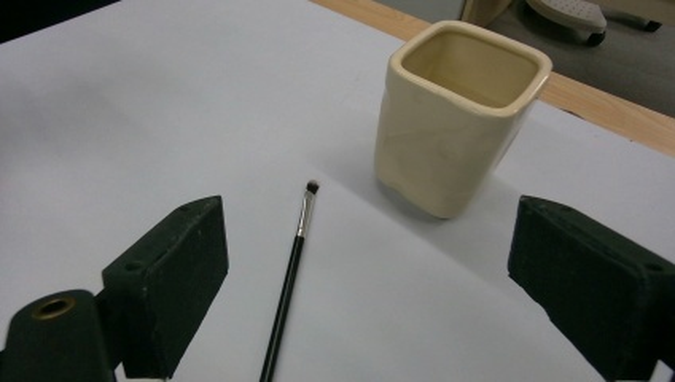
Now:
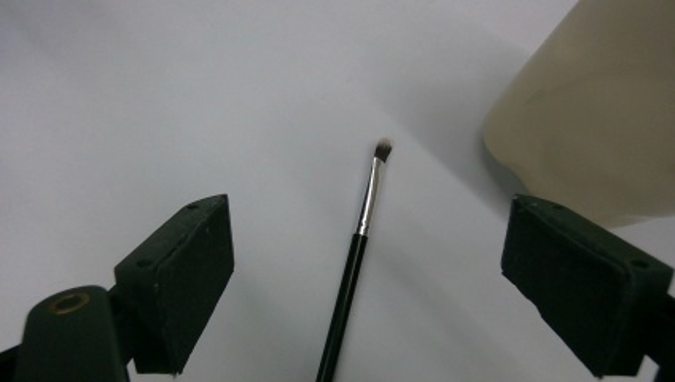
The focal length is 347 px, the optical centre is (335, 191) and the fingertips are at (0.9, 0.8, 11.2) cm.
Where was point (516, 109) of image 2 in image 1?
[380, 147]
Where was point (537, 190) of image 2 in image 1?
[409, 197]
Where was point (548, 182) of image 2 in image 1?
[412, 190]
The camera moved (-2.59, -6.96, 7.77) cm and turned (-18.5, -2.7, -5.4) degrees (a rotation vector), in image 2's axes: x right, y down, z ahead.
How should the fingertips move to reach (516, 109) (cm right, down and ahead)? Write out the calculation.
In image 1: (380, 147)
Lens distortion: small
With the camera's turn undone = (380, 147) rotated by (18.5, 2.7, 5.4) degrees = (412, 29)
Disparity in x = 412 - 516 = -104 px
Pixels from centre = 412 - 335 = 77 px
Depth = (focal length × move right - pixels from centre × move ahead) / disparity = (347 × (-2.59) - 77 × 7.77) / (-104) = (-898.73 - 598.29) / (-104) = -1497.02 / (-104) = 14.4 cm
Right of the camera = (x - centre x) × depth / focal length = (516 - 335) × 14.4 / 347 = 7.5 cm
Down from the camera = (y - centre y) × depth / focal length = (109 - 191) × 14.4 / 347 = -3.4 cm
Offset = (right, down, depth) - fingertips = (7.5, -3.4, 14.4) - (0.9, 0.8, 11.2) = (6.6, -4.2, 3.2) cm
If I closed now, would that point be between the fingertips? no
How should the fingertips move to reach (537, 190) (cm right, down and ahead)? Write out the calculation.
In image 1: (409, 197)
Lens distortion: small
With the camera's turn undone = (409, 197) rotated by (18.5, 2.7, 5.4) degrees = (435, 89)
Disparity in x = 435 - 537 = -102 px
Pixels from centre = 435 - 335 = 100 px
Depth = (focal length × move right - pixels from centre × move ahead) / disparity = (347 × (-2.59) - 100 × 7.77) / (-102) = (-898.73 - 777) / (-102) = -1675.73 / (-102) = 16.4 cm
Right of the camera = (x - centre x) × depth / focal length = (537 - 335) × 16.4 / 347 = 9.5 cm
Down from the camera = (y - centre y) × depth / focal length = (190 - 191) × 16.4 / 347 = 0.0 cm
Offset = (right, down, depth) - fingertips = (9.5, 0.0, 16.4) - (0.9, 0.8, 11.2) = (8.6, -0.8, 5.2) cm
If I closed now, would that point be between the fingertips? no
